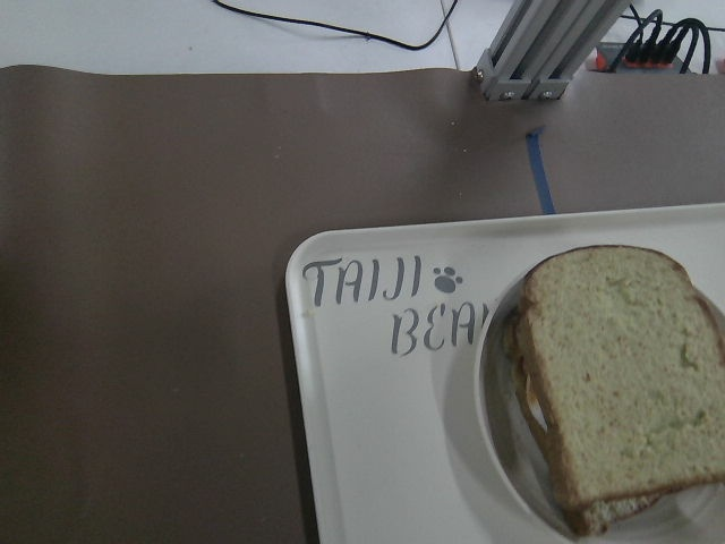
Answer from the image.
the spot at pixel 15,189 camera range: 350mm.
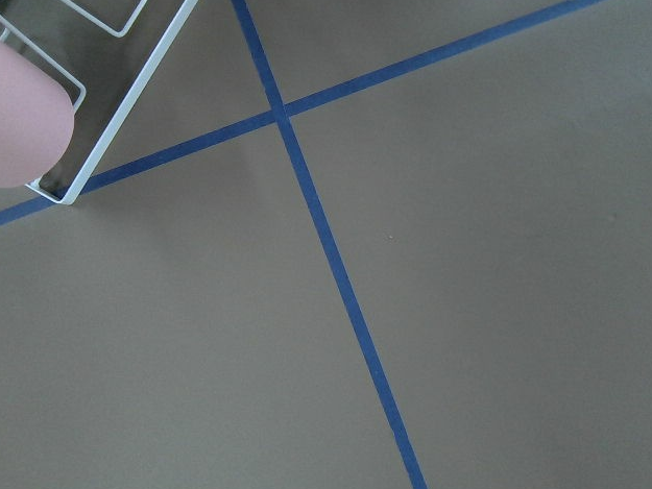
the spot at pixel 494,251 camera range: 363mm.
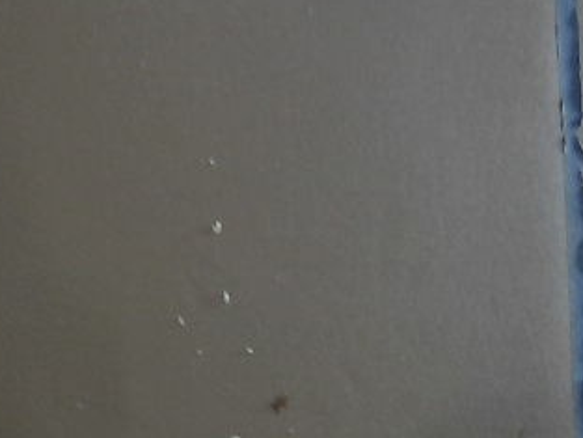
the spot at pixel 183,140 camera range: 211mm.
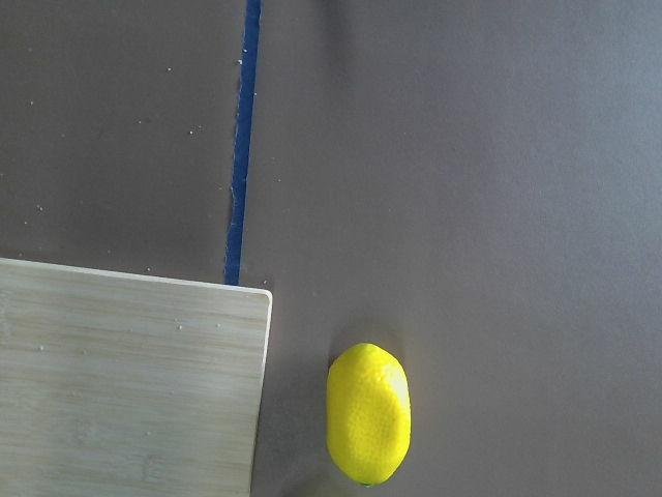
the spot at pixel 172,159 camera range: 321mm.
